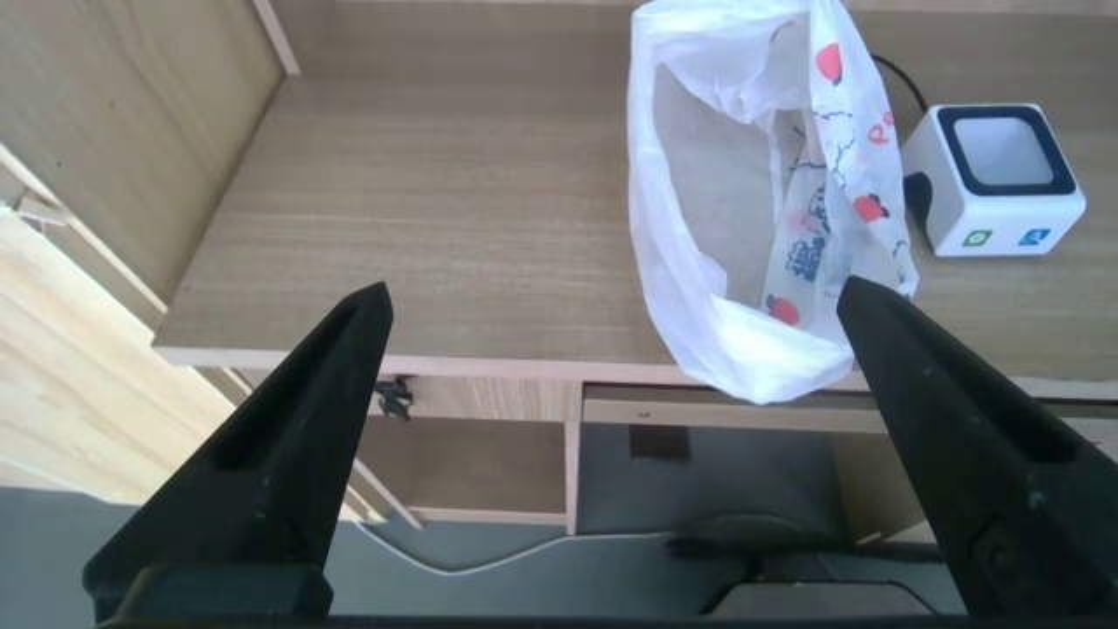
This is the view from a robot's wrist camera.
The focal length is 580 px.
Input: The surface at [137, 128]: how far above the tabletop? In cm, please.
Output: 8.2 cm.
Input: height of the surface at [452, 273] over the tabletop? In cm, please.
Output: 0.0 cm.
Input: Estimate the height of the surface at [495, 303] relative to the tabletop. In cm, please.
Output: 0.0 cm.
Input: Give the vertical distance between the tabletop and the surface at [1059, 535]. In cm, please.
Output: 29.0 cm.
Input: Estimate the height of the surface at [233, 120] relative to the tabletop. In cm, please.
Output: 1.8 cm.
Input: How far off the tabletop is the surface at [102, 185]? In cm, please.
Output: 7.8 cm.
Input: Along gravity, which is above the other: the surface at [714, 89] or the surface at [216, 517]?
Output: The surface at [216, 517].
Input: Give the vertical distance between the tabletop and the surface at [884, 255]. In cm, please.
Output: 5.0 cm.
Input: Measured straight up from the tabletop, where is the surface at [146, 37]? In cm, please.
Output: 11.8 cm.
